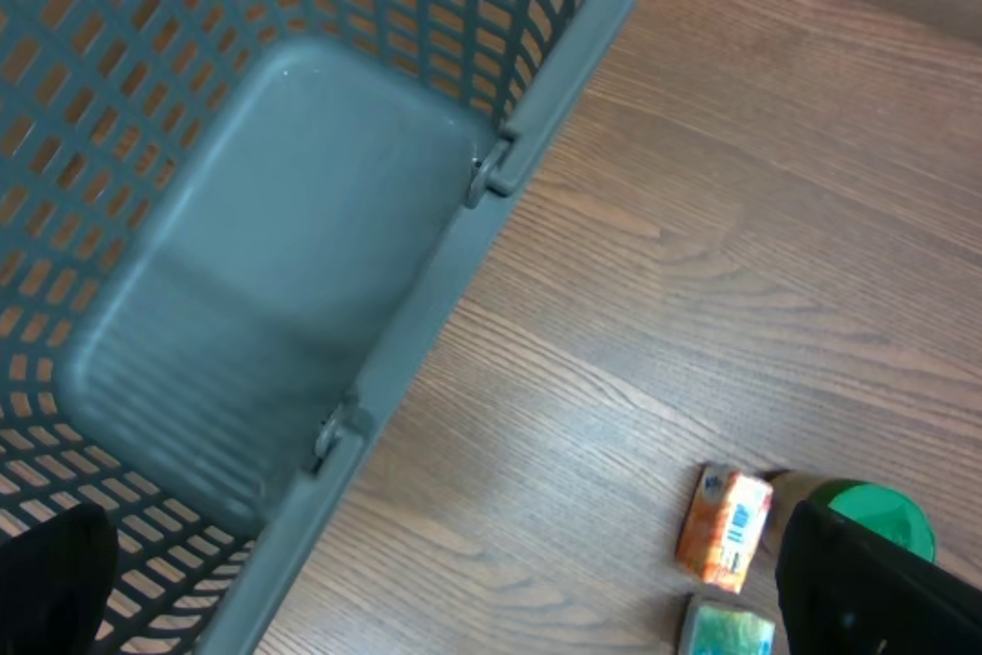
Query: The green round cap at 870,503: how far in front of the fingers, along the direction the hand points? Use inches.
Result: 7.8 in
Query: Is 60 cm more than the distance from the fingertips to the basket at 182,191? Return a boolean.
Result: true
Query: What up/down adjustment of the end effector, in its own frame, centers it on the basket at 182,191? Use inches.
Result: 1.4 in down
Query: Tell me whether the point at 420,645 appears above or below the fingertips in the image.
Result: below
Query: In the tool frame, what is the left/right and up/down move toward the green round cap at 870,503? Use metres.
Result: 0.263 m right, 0.174 m down
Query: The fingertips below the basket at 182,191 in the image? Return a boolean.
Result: true
